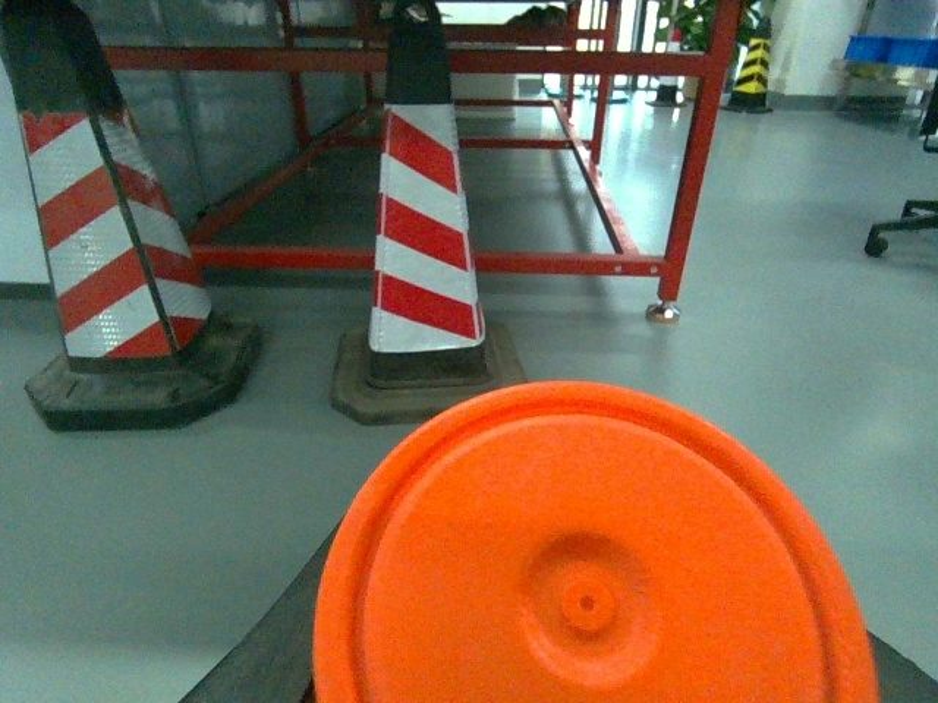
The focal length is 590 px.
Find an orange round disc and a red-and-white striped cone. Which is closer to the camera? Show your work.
Orange round disc: at (586, 557), depth ≈ 6.9 cm
Red-and-white striped cone: at (424, 233), depth ≈ 98.4 cm
Comparison: 6.9 < 98.4
Answer: orange round disc
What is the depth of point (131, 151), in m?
0.957
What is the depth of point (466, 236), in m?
1.001
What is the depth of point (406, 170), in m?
0.941
